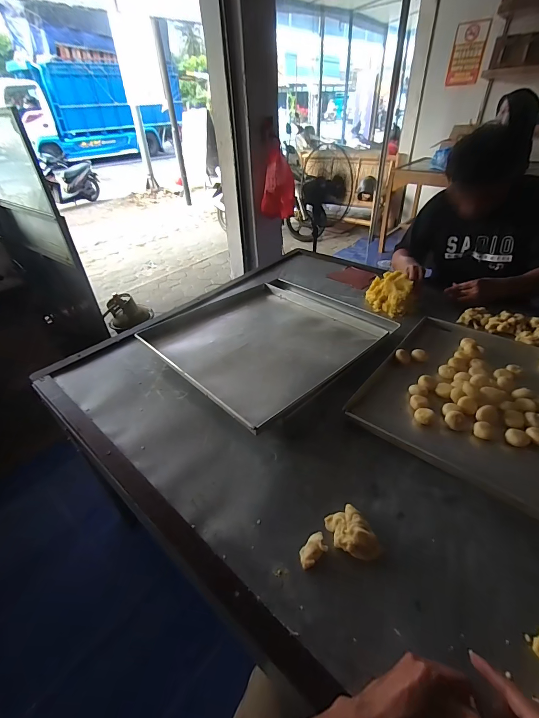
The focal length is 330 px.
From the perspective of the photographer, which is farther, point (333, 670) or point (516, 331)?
point (516, 331)

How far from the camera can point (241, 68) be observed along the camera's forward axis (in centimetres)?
161.6

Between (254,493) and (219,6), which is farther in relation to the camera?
(219,6)

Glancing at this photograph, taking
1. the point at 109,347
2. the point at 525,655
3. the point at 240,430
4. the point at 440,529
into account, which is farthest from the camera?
the point at 109,347

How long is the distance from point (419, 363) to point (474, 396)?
0.467 feet

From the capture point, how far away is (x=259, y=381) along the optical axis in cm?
79.4

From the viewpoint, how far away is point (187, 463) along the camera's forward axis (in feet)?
2.089

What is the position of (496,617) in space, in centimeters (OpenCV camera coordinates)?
(30.4, 34.7, 43.8)

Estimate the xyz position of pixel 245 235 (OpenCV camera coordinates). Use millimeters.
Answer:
(-154, -805, 2124)

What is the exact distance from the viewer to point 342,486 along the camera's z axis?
59.4cm

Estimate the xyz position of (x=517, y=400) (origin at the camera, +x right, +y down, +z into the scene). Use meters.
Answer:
(0.539, 0.091, 0.711)

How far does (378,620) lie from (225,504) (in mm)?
284

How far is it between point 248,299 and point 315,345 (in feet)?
1.106

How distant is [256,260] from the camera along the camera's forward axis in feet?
7.169

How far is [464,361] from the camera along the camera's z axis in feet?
2.703

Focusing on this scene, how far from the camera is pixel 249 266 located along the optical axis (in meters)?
2.214

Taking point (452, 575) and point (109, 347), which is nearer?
point (452, 575)

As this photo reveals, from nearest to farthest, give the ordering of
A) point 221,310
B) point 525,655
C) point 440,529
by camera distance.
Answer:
point 525,655 < point 440,529 < point 221,310

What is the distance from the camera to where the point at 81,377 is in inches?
33.97

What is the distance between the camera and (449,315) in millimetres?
1041

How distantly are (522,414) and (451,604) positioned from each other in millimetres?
417

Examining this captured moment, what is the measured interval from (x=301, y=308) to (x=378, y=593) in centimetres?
79.4

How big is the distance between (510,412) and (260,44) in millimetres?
1963
